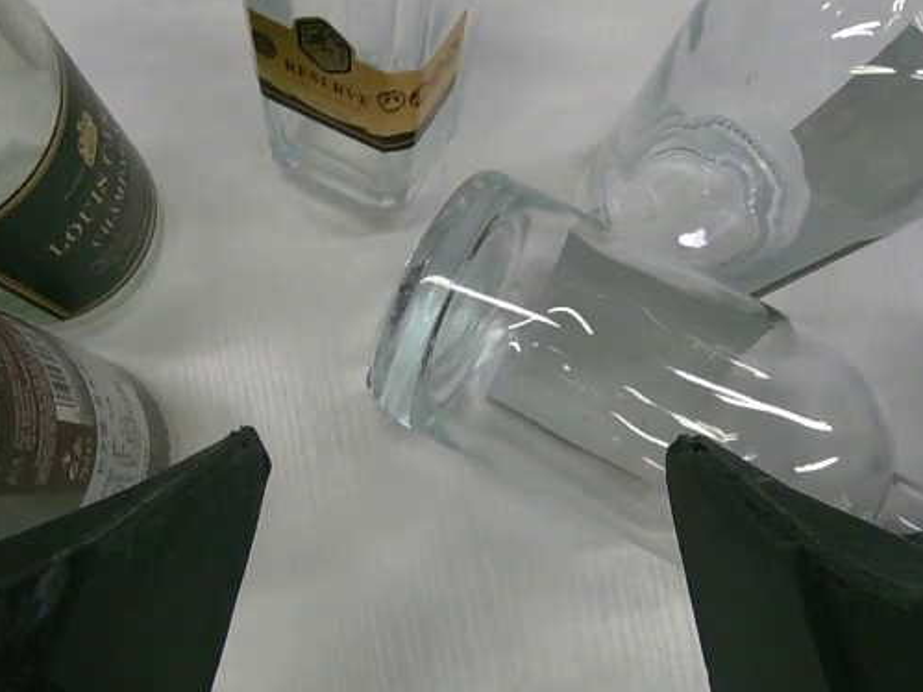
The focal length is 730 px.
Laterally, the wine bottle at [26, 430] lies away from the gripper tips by 9 cm left.
